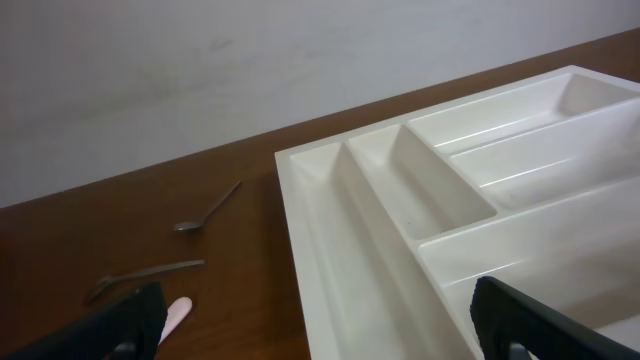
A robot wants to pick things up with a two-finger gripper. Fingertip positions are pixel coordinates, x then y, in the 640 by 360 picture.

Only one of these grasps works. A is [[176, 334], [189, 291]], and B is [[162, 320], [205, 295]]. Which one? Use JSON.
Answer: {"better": "B", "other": "slips"}

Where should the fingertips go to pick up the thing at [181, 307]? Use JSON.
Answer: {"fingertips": [[164, 320], [202, 310]]}

